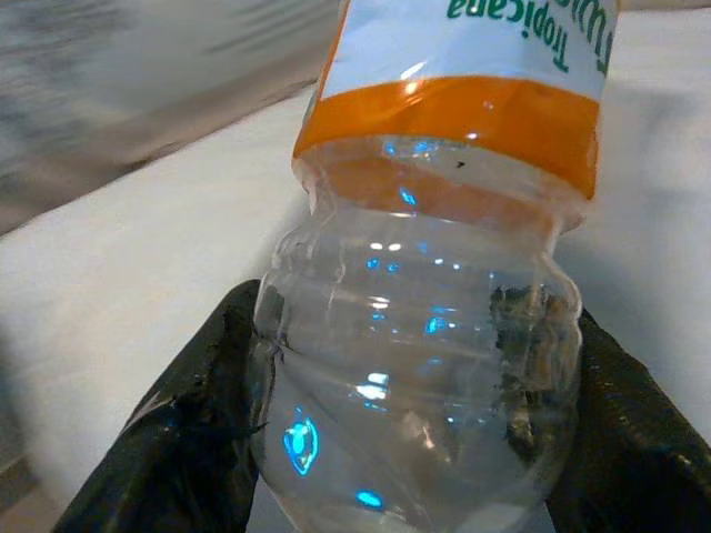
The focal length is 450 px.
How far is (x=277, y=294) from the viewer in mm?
80

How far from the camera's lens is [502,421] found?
65mm

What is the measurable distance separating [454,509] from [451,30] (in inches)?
2.70

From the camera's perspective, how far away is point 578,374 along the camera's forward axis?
2.79 inches

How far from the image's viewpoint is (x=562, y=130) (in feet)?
0.219

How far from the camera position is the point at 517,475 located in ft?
0.216

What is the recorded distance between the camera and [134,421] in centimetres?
6.2

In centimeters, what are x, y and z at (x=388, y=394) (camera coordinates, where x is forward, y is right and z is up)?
(6.6, 0.5, -1.9)

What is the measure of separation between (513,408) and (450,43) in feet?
0.175

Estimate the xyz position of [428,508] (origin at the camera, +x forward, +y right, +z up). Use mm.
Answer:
(65, 11, -35)

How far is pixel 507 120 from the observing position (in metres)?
0.064

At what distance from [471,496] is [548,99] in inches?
2.28

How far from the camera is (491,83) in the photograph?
0.065 meters
